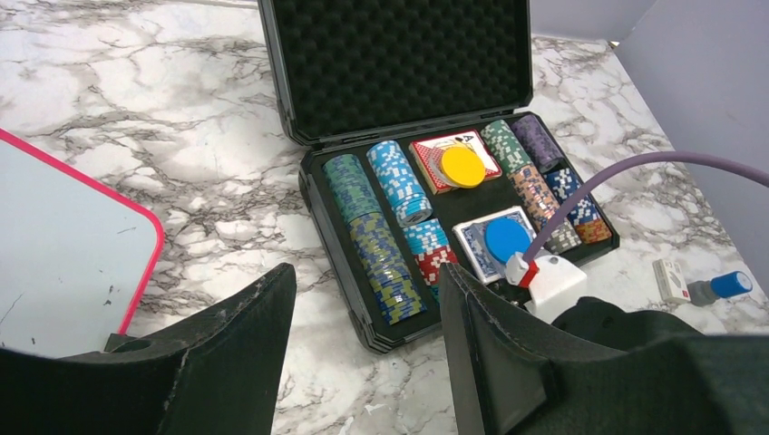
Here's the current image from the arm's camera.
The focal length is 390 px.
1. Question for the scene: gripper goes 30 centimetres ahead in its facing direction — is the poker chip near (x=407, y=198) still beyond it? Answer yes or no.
no
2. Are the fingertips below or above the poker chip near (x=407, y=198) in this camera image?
below
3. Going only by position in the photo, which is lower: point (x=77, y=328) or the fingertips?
point (x=77, y=328)
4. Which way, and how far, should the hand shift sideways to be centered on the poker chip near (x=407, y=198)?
right by 2.8 centimetres
